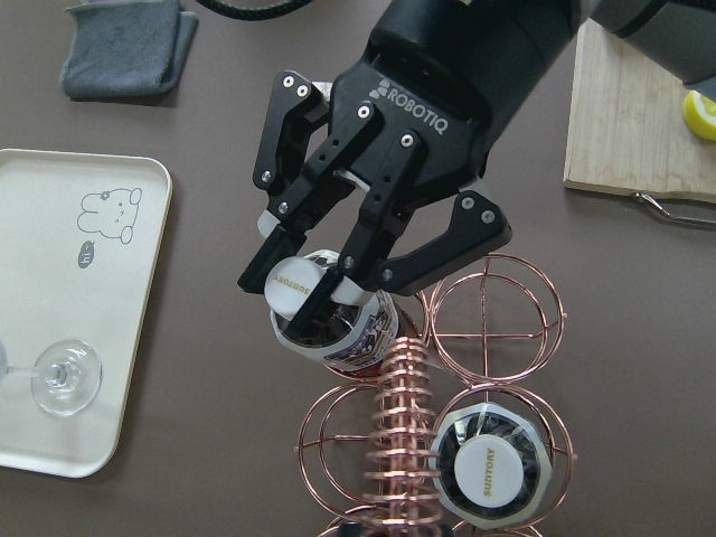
<question>How far is the spot at pixel <367, 212> from me, looking through this camera (cm)?</question>
<answer>The depth is 21.5 cm.</answer>
<question>Along the viewing direction, how far away is the spot at pixel <415, 499> (cm)?</question>
<answer>Approximately 31.9 cm.</answer>
<question>Give me the direct distance from the spot at pixel <172, 171> to the spot at pixel <367, 212>. Give it in cm.</question>
<answer>Somewhere around 37.8 cm.</answer>
<question>distance camera the spot at pixel <129, 30>
Give it in cm.</question>
<answer>56.8 cm, roughly.</answer>
<question>Quick one: the spot at pixel <367, 213> nearer the lens than the spot at pixel <172, 171>? Reply YES or NO.</question>
<answer>YES.</answer>
<question>Which is at a greater distance from the camera, the spot at pixel <11, 473> or the spot at pixel <107, 48>?</question>
<answer>It would be the spot at pixel <107, 48>.</answer>
<question>How far would I have to move to get from the spot at pixel <107, 48> to the spot at pixel <129, 30> in a straight line (cm)?</question>
<answer>Just about 3.0 cm.</answer>
